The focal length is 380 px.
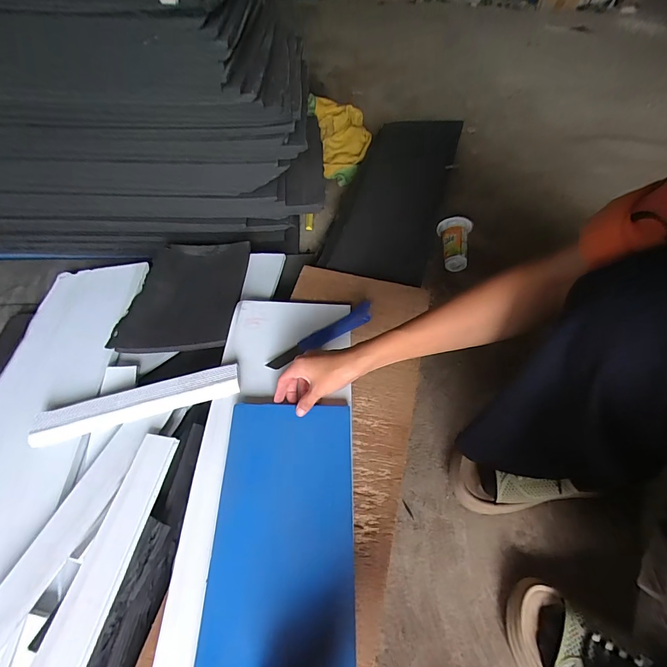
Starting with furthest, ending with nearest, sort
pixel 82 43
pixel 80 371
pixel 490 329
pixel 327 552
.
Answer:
pixel 80 371
pixel 82 43
pixel 327 552
pixel 490 329

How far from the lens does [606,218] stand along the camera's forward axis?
29.7 centimetres

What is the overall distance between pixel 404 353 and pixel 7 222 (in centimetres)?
79.1

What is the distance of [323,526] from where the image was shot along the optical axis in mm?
444

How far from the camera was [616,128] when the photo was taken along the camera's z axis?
4.791 feet

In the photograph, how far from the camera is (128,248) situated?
76.6 cm

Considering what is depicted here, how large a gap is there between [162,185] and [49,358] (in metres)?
0.33

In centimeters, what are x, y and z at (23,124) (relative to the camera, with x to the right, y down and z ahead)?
(-45.6, -30.7, 55.6)

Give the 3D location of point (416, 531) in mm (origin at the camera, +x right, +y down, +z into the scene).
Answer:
(110, 264, 505)

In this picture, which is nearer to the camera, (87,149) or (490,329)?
(490,329)

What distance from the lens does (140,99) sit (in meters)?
0.54

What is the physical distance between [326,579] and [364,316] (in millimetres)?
346

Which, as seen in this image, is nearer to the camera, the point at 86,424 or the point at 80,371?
the point at 86,424

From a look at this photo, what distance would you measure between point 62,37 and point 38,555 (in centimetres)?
61.4

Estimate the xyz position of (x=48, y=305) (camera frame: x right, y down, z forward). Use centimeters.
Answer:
(-49.5, -4.8, 65.8)

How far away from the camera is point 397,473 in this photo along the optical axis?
481 millimetres

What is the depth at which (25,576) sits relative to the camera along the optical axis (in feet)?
1.32

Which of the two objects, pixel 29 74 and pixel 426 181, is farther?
pixel 426 181

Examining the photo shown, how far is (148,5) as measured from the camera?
1.430 feet

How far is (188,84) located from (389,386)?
0.49 m

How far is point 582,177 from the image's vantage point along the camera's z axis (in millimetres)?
953

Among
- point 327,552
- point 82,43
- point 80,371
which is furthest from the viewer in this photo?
point 80,371

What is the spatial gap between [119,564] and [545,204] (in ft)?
3.52
